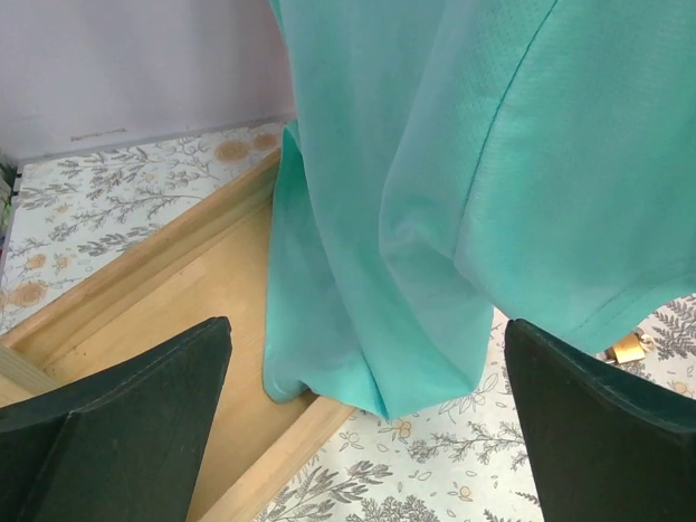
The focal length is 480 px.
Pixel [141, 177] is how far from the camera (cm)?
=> Close to 55.6 cm.
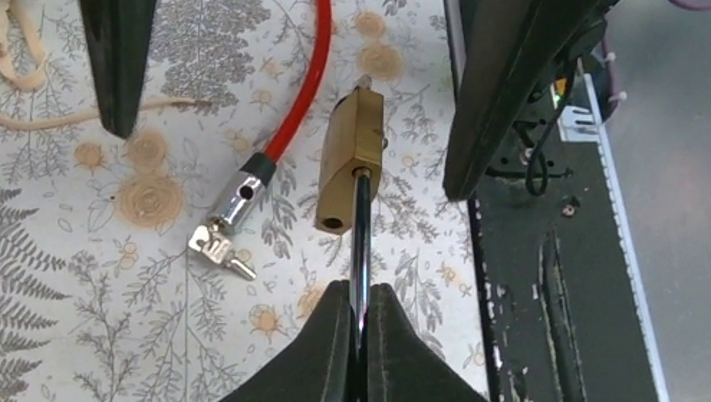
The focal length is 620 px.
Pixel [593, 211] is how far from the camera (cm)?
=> Close to 49.2 cm.
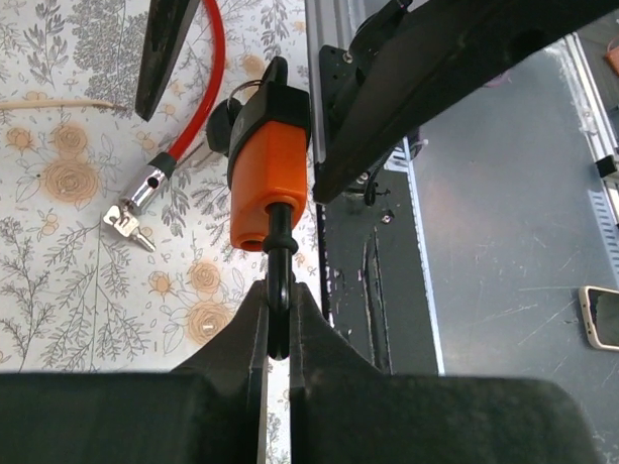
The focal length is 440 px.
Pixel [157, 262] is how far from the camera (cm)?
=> Close to 36.9 cm.
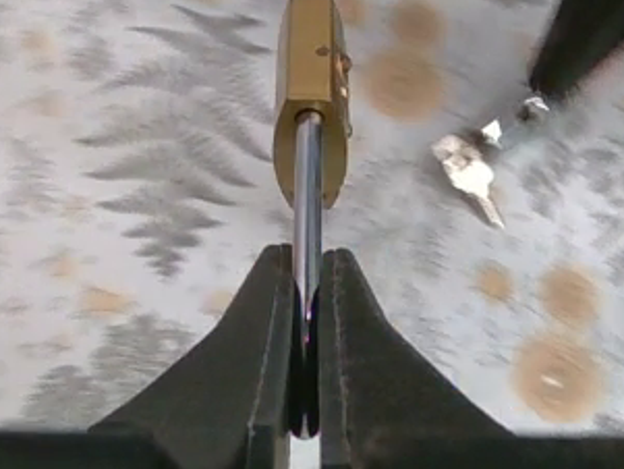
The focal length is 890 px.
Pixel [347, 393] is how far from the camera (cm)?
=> Close to 8.8 cm.
